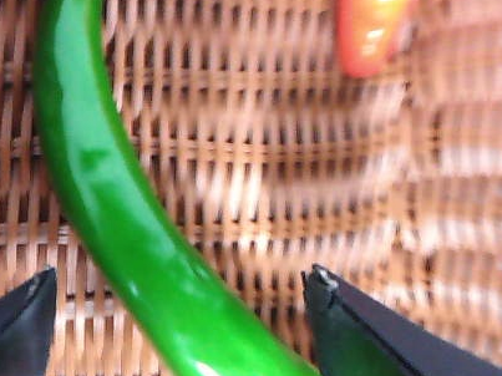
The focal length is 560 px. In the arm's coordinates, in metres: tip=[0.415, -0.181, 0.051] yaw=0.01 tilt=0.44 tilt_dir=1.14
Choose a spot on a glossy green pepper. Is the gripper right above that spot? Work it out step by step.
Glossy green pepper: pixel (150, 259)
Spot straight below the gripper: (181, 285)
Error right in the picture ≈ -0.007 m
Error up in the picture ≈ 0.006 m
Picture right, in the arm's axes = (cos(yaw), sin(yaw)) = (cos(0.01), sin(0.01)) = (1.000, 0.010)
Picture up, in the arm's axes = (-sin(yaw), cos(yaw)) = (-0.010, 1.000)
Move = error right × picture right + error up × picture up = -0.007 × (1.000, 0.010) + 0.006 × (-0.010, 1.000) = (-0.007, 0.006) m
New position = tip + move = (0.415, -0.181) + (-0.007, 0.006) = (0.408, -0.175) m
Distance to move = √((-0.007)² + 0.006²) = 0.009 m
Lined up (within 0.02 m)? 0.009 < 0.02, so yes
